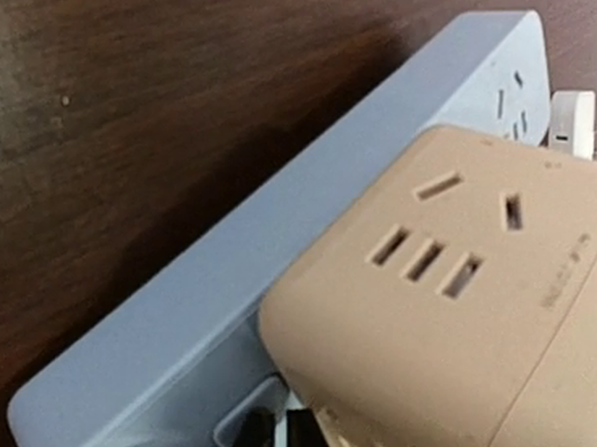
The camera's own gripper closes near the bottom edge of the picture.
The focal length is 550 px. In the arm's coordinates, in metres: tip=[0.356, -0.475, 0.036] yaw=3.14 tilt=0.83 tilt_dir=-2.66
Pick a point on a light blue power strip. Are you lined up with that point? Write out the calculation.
Light blue power strip: at (125, 425)
Spot straight below the gripper: (280, 431)
Error right in the picture ≈ -0.030 m
Error up in the picture ≈ 0.013 m
Picture right, in the arm's axes = (cos(yaw), sin(yaw)) = (cos(3.14), sin(3.14)) = (-1.000, 0.002)
Picture up, in the arm's axes = (-sin(yaw), cos(yaw)) = (-0.002, -1.000)
Move = error right × picture right + error up × picture up = -0.030 × (-1.000, 0.002) + 0.013 × (-0.002, -1.000) = (0.030, -0.013) m
New position = tip + move = (0.356, -0.475) + (0.030, -0.013) = (0.386, -0.488) m
Length of the move = √(0.030² + (-0.013)²) = 0.033 m
Lined up (within 0.02 m)? 0.033 ≥ 0.02, so no
